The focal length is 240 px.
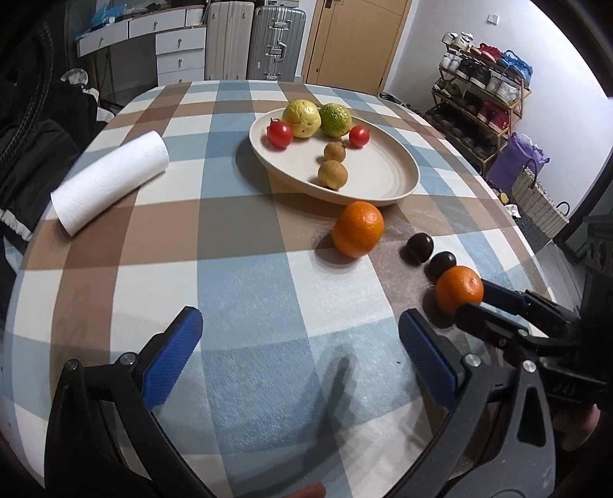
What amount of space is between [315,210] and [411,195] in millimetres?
129

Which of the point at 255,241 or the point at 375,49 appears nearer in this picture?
the point at 255,241

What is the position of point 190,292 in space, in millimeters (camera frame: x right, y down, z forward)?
(-72, 34, 142)

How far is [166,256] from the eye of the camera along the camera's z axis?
0.503ft

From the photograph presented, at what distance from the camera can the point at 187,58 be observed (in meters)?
1.081

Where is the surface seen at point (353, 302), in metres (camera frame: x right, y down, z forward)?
(0.037, 0.043, 0.158)

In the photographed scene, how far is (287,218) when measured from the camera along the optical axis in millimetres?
196

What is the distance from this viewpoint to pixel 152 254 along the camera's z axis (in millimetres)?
151

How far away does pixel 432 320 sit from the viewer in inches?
6.21

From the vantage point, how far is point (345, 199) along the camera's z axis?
0.186 metres

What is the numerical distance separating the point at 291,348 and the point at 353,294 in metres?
0.059

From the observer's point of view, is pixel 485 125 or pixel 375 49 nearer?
pixel 485 125

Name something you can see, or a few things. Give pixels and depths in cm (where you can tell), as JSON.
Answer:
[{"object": "beige oval plate", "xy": [386, 180], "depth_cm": 25.5}, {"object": "white paper towel roll", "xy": [111, 181], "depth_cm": 15.1}, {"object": "shoe rack", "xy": [482, 95]}]

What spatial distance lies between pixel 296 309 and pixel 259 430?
0.267ft

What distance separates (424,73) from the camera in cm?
158.4

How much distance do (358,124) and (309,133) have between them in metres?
0.094

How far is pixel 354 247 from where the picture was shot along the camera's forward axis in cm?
16.0

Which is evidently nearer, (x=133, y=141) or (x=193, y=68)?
(x=133, y=141)
